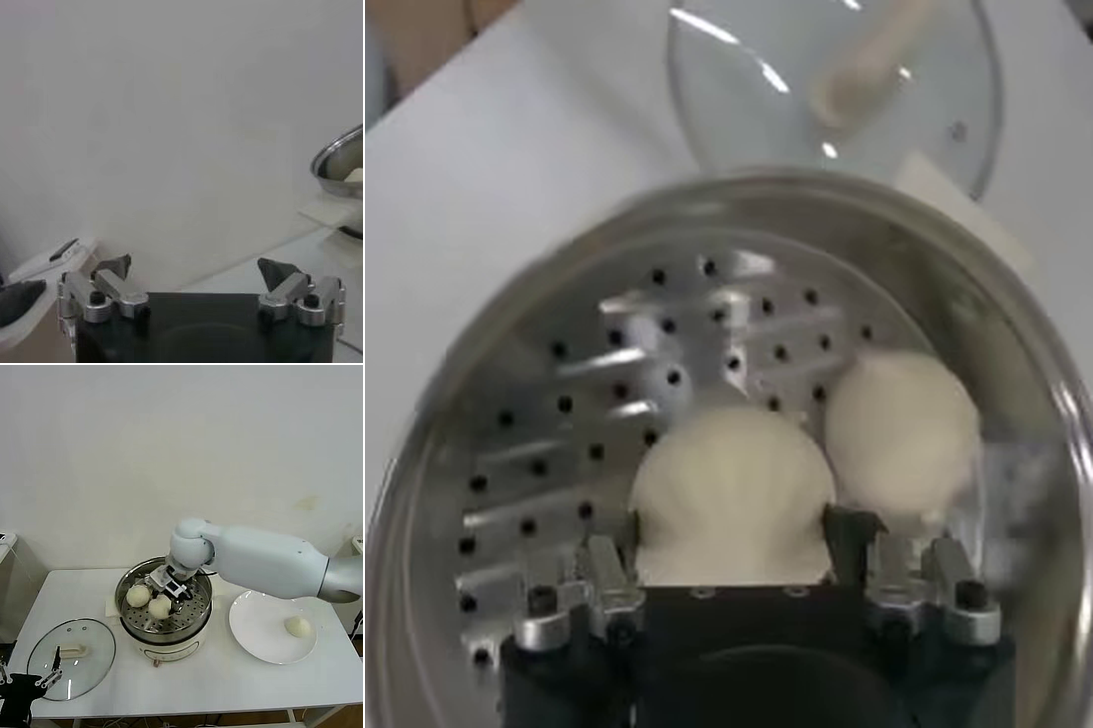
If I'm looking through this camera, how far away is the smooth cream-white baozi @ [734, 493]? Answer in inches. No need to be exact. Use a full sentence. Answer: The smooth cream-white baozi @ [734, 493] lies at roughly 9 inches from the camera.
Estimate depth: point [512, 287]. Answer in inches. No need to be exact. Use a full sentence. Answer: Relative to the camera, point [512, 287] sits at a depth of 8 inches.
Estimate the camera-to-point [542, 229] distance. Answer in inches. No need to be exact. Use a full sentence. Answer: Point [542, 229] has a depth from the camera of 16 inches.
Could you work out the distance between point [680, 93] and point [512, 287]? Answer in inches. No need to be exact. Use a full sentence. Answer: Between point [680, 93] and point [512, 287], the distance is 12 inches.
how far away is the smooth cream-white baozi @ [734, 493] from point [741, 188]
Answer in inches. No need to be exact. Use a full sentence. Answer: A string stretched from point [741, 188] to the smooth cream-white baozi @ [734, 493] would measure 5 inches.
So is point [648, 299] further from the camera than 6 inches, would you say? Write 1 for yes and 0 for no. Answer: 1
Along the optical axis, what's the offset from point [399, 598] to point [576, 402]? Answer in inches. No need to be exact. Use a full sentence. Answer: In this image, point [576, 402] is behind point [399, 598] by roughly 2 inches.
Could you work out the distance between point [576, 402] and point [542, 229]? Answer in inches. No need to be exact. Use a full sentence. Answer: Measured point to point, point [576, 402] and point [542, 229] are 7 inches apart.
